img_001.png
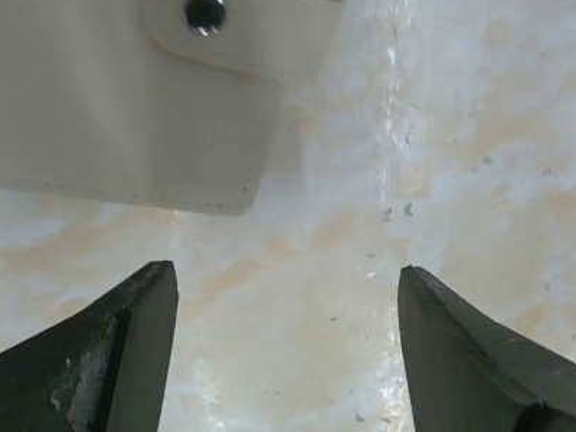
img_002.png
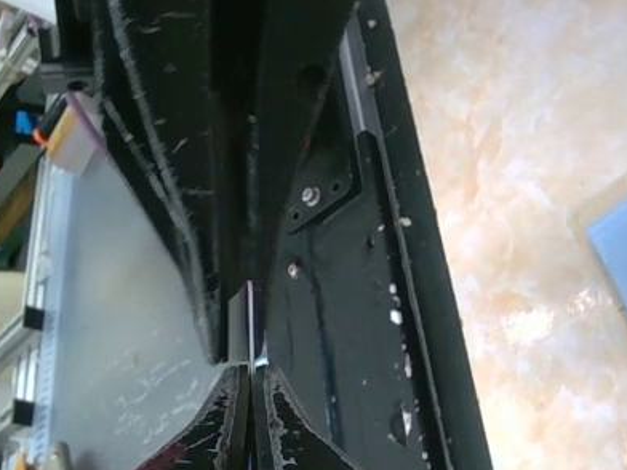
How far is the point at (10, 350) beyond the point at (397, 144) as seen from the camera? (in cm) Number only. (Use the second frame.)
36.3
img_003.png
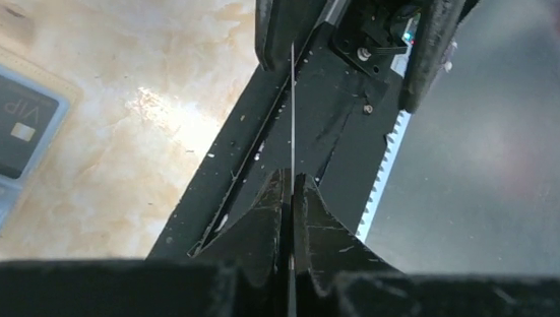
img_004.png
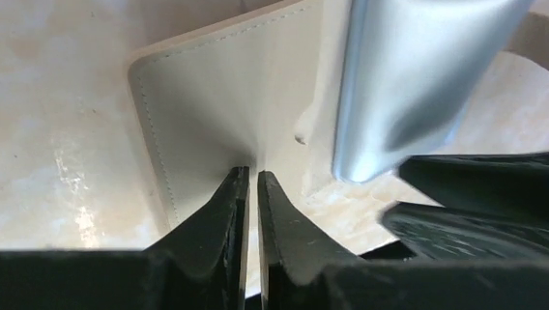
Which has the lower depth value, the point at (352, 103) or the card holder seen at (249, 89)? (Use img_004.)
card holder seen at (249, 89)
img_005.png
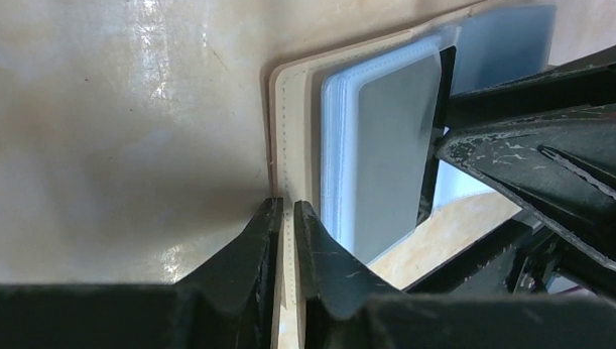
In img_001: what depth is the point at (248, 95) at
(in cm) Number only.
16.2
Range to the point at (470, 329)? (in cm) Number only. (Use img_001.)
10.2
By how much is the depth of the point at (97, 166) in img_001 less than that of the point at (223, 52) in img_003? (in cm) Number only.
18.6
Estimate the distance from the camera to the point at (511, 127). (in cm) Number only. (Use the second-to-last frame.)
26.2
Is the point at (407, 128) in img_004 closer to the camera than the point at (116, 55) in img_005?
nope
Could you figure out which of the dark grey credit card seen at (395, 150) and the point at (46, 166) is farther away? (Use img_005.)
dark grey credit card seen at (395, 150)
